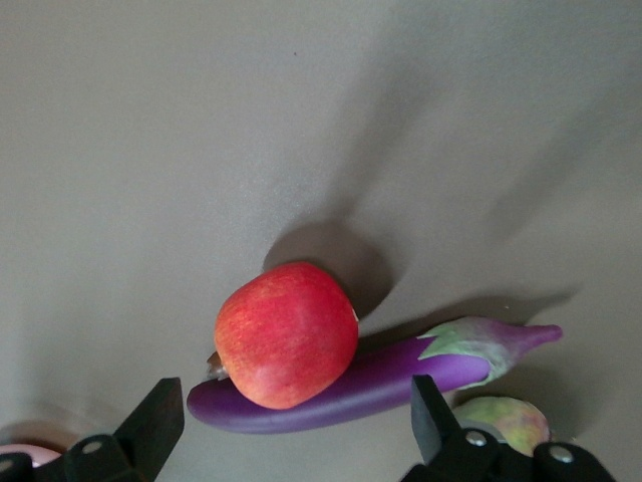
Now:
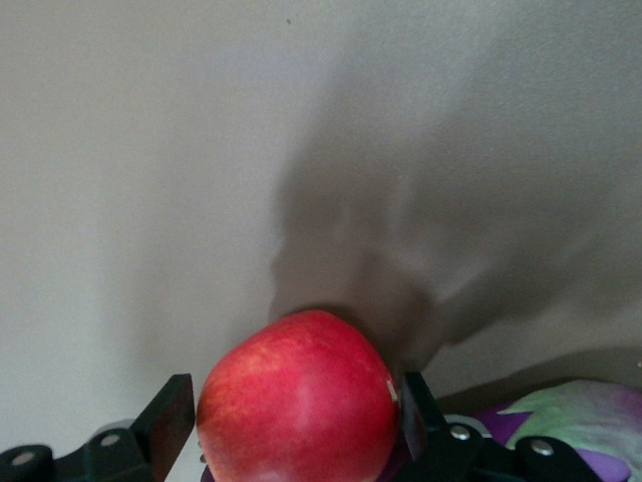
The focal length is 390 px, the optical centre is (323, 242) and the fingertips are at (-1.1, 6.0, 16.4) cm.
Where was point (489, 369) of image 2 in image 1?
[415, 308]
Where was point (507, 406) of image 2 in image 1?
[423, 332]
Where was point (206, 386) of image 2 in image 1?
[224, 310]
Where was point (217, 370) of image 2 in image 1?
[233, 299]
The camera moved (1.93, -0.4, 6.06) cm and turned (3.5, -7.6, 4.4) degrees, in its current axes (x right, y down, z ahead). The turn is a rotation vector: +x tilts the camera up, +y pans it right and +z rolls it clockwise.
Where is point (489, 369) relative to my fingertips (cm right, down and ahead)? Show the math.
Same point in image 1: (415, 308)
Lens distortion: small
With the camera's turn undone = (415, 308) rotated by (-3.5, 7.6, -4.4) degrees = (479, 326)
Parallax in y = 326 - 369 = -43 px
Pixels from centre = 326 - 242 = 84 px
Depth = (focal length · move down - pixels from centre · move ahead) / parallax = (390 · (-0.4) - 84 · 6.06) / (-43) = (-156 - 509.04) / (-43) = -665.04 / (-43) = 15.5 cm
Right of the camera = (x - centre x) · depth / focal length = (489 - 323) · 15.5 / 390 = 6.6 cm
Down from the camera = (y - centre y) · depth / focal length = (369 - 242) · 15.5 / 390 = 5.0 cm
Offset = (right, down, depth) - fingertips = (6.6, 5.0, 15.5) - (-1.1, 6.0, 16.4) = (7.7, -1.0, -0.9) cm
Between the fingers? no
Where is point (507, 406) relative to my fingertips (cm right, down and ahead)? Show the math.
Same point in image 1: (423, 332)
Lens distortion: small
With the camera's turn undone = (423, 332) rotated by (-3.5, 7.6, -4.4) degrees = (491, 352)
Parallax in y = 352 - 406 = -54 px
Pixels from centre = 352 - 242 = 110 px
Depth = (focal length · move down - pixels from centre · move ahead) / parallax = (390 · (-0.4) - 110 · 6.06) / (-54) = (-156 - 666.6) / (-54) = -822.6 / (-54) = 15.2 cm
Right of the camera ≈ 7.3 cm
Down from the camera ≈ 6.5 cm
Offset = (right, down, depth) - fingertips = (7.3, 6.5, 15.2) - (-1.1, 6.0, 16.4) = (8.4, 0.5, -1.2) cm
Between the fingers? no
